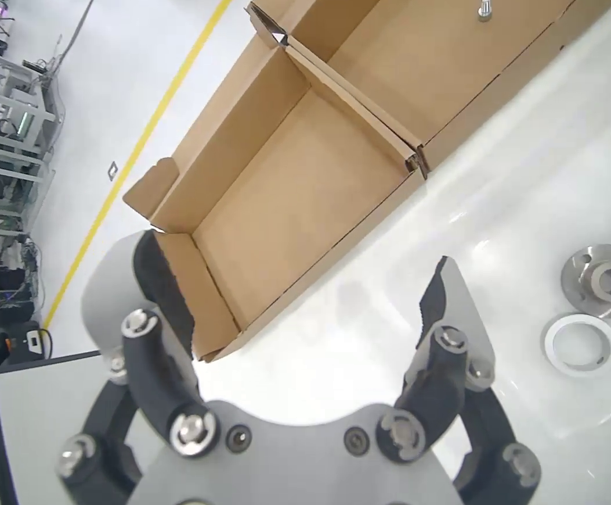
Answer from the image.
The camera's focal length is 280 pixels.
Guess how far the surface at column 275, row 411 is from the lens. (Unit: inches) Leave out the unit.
13.9
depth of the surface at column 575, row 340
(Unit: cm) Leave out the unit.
21.1
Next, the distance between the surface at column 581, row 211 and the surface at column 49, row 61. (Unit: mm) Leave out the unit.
4911
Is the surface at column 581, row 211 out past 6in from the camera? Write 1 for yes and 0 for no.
1
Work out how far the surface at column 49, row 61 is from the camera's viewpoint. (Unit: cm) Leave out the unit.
298.0
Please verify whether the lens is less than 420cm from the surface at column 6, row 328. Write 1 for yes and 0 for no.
1
